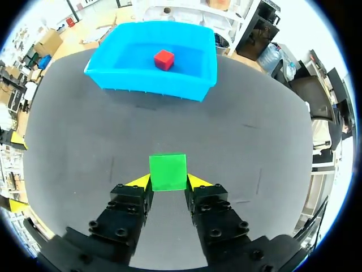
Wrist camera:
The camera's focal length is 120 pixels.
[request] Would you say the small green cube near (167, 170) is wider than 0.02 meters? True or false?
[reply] true
